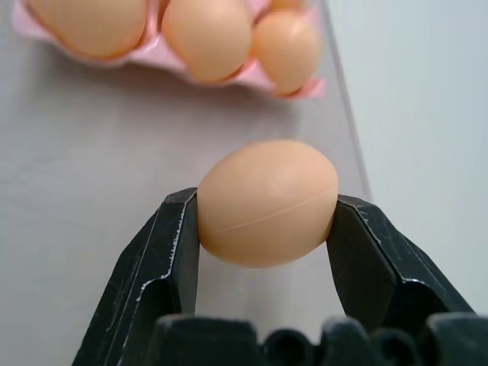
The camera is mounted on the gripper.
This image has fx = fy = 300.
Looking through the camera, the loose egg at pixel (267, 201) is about 8.0 cm away.
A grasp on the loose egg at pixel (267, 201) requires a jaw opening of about 4.0 cm.
